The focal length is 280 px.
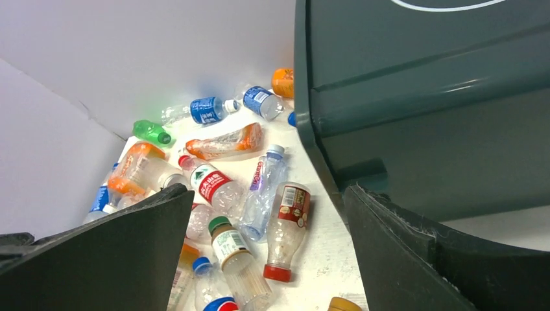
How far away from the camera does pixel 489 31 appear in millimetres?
198

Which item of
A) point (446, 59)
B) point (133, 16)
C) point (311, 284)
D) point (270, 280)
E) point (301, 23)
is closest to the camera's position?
point (446, 59)

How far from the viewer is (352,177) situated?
27.0 cm

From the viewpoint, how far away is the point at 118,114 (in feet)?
2.776

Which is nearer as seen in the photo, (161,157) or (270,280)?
(270,280)

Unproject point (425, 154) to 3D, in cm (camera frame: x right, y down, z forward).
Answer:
(13.5, 0.0, 24.8)

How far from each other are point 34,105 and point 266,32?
655mm

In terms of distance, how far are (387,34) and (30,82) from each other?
908mm

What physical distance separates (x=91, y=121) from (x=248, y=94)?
1.830ft

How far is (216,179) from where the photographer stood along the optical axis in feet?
1.762

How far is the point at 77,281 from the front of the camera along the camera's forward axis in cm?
6.3

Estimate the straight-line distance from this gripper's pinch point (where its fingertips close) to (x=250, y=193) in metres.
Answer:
0.379

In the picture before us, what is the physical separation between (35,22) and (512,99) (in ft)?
2.787

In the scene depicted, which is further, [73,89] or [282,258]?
[73,89]

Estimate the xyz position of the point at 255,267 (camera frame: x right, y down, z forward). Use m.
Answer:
(-0.027, 0.171, 0.427)

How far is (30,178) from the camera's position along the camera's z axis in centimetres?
70.4

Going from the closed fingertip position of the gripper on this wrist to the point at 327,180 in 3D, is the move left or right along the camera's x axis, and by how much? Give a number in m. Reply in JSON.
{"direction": "right", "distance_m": 0.053}

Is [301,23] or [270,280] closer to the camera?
[301,23]

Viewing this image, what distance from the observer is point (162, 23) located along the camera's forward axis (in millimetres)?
592

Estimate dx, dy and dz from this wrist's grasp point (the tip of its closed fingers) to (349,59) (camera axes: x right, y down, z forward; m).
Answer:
(0.066, -0.097, 0.082)

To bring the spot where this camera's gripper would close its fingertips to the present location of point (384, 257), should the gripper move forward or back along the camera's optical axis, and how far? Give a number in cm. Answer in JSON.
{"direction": "back", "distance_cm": 5.1}

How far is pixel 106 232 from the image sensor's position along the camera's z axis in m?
0.080

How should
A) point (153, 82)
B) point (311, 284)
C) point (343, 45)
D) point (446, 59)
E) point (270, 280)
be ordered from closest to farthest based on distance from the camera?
point (446, 59), point (343, 45), point (311, 284), point (270, 280), point (153, 82)

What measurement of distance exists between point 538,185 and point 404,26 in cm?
22.9

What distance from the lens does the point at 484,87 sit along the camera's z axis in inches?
7.32

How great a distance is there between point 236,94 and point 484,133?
59.2 cm

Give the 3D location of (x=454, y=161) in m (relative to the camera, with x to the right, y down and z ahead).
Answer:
(0.167, 0.005, 0.257)
